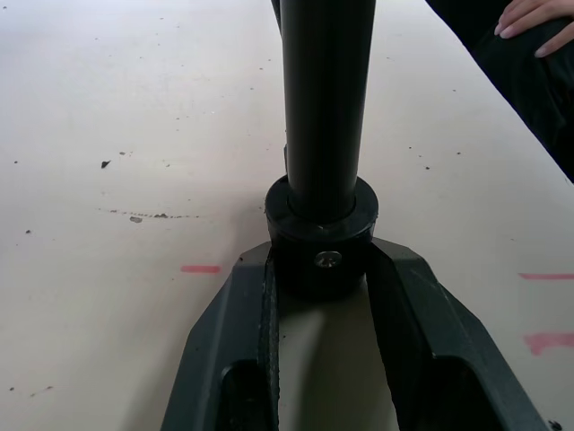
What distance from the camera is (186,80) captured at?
186 mm

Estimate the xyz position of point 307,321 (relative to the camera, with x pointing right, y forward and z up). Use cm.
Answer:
(0.5, 9.6, -2.9)

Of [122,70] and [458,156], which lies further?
[122,70]

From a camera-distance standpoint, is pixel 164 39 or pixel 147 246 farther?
pixel 164 39

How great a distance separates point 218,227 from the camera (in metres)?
0.12

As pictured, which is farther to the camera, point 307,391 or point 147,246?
point 147,246

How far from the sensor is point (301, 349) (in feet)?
0.30

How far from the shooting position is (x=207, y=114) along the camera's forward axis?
0.17m

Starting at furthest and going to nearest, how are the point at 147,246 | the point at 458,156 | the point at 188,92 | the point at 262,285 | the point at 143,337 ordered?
the point at 188,92 > the point at 458,156 > the point at 147,246 > the point at 143,337 > the point at 262,285

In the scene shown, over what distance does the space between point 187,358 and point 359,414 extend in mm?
44

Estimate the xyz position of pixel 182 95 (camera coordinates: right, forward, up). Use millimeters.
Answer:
(-52, 177, 59)

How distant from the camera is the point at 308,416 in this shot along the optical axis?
0.08 meters

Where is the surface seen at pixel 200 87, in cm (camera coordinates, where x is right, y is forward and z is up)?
(-4.5, 18.1, 6.5)

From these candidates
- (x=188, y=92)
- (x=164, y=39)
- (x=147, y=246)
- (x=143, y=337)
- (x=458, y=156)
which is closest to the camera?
(x=143, y=337)

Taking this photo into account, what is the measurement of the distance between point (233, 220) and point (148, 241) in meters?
0.03

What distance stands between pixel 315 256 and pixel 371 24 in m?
0.05

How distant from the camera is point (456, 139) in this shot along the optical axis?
0.15 metres

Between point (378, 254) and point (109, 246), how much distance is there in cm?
8.4

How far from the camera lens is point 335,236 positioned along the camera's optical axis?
79 millimetres

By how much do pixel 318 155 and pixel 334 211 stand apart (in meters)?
0.01

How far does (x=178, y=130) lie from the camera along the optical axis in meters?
0.16

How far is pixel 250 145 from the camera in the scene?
0.489ft

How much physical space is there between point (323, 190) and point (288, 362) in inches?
1.74
